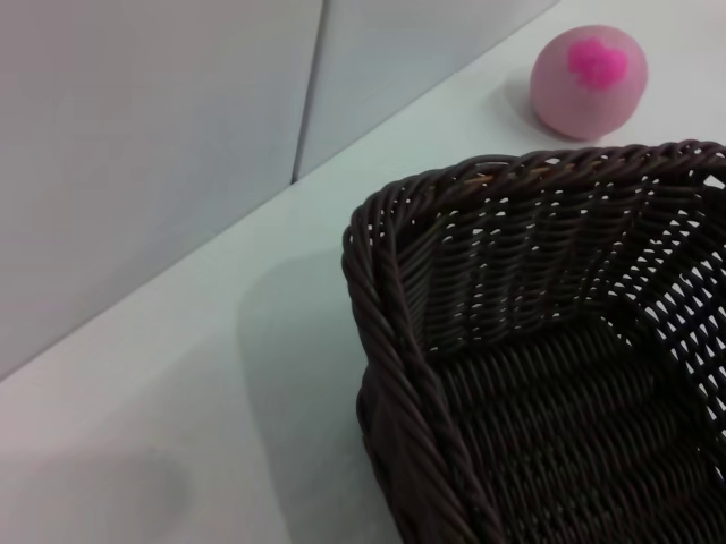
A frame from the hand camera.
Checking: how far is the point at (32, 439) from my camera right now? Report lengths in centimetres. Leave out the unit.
26.7
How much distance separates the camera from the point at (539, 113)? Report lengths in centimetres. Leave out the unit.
42.3
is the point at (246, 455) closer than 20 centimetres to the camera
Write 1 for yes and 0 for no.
0
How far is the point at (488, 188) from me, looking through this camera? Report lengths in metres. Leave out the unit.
0.246
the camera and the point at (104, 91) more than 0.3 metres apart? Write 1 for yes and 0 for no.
0
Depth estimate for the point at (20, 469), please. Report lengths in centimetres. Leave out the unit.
26.1
